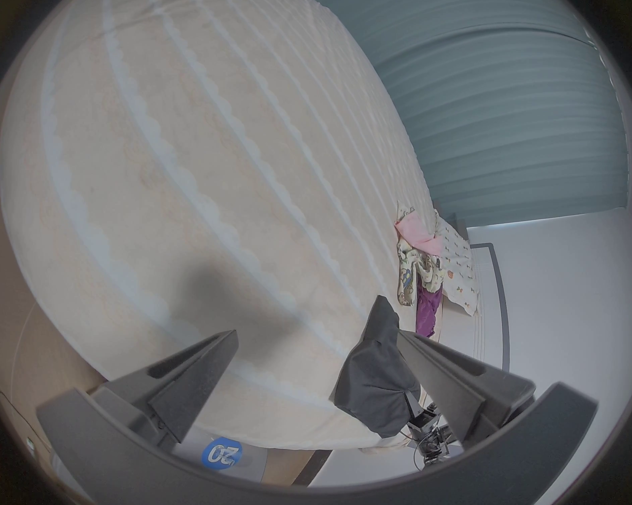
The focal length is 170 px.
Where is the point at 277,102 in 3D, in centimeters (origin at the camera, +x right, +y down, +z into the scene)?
(-4.9, -19.2, 17.7)

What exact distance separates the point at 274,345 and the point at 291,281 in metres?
0.065

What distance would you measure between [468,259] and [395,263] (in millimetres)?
1095

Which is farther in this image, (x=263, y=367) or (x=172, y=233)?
(x=263, y=367)

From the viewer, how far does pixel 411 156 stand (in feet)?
2.675

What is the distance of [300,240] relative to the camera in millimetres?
190

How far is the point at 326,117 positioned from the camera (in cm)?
25.0

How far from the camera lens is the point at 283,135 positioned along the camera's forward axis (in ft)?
0.597

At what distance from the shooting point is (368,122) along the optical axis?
1.288 feet

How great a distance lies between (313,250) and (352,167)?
18.8 cm

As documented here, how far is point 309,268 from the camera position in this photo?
0.640 ft

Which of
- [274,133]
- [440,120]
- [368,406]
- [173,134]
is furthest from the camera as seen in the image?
[440,120]

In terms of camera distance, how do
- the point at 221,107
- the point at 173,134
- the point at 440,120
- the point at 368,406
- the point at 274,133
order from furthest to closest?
the point at 440,120 > the point at 368,406 > the point at 274,133 > the point at 221,107 > the point at 173,134

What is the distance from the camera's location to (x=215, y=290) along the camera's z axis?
0.122 m

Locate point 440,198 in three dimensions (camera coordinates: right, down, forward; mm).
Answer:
(1182, -512, 1392)

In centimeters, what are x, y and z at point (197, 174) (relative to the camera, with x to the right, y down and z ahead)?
(-9.4, -6.2, 11.5)

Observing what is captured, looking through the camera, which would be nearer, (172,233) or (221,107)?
(172,233)

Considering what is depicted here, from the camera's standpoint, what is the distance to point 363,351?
0.237 meters

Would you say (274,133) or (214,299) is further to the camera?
(274,133)

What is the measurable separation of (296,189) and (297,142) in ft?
0.222

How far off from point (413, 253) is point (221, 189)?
1.457ft

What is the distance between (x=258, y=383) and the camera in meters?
0.135

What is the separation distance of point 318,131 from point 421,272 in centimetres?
39.9
